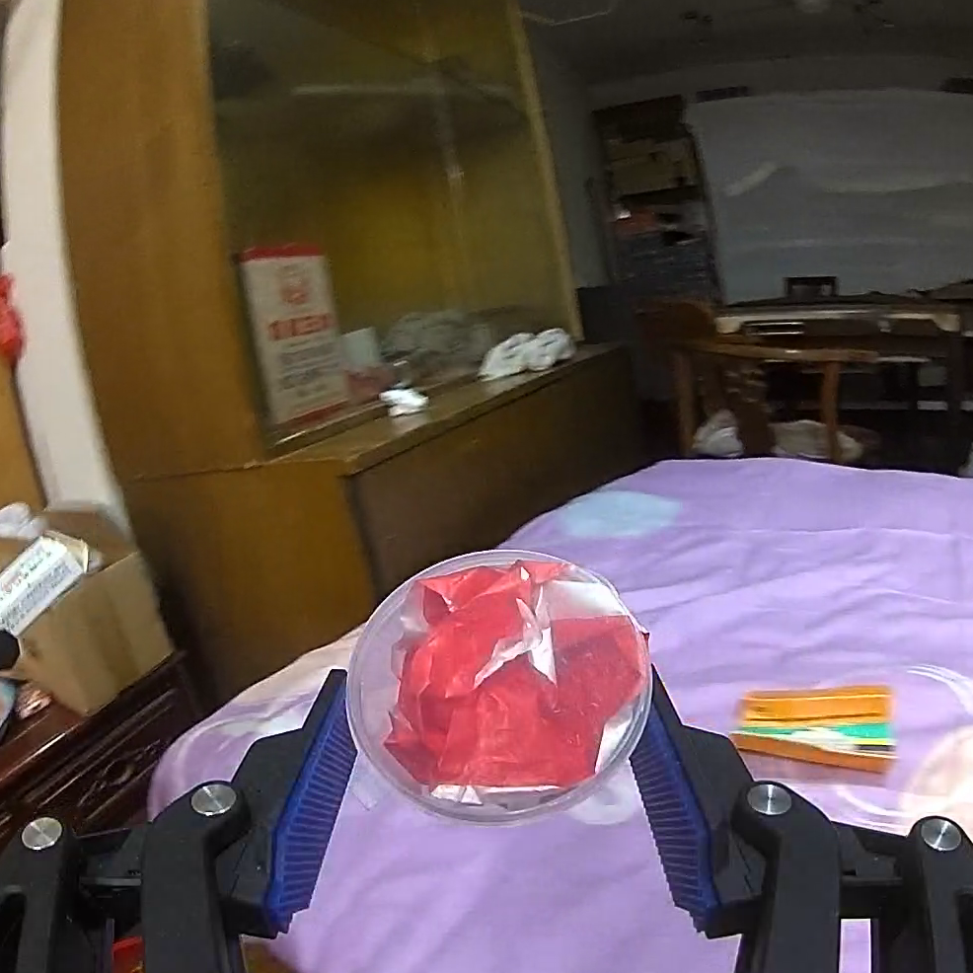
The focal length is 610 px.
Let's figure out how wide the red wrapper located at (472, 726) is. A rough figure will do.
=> About 5 centimeters across.
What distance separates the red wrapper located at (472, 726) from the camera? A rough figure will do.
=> Maybe 10 centimeters.
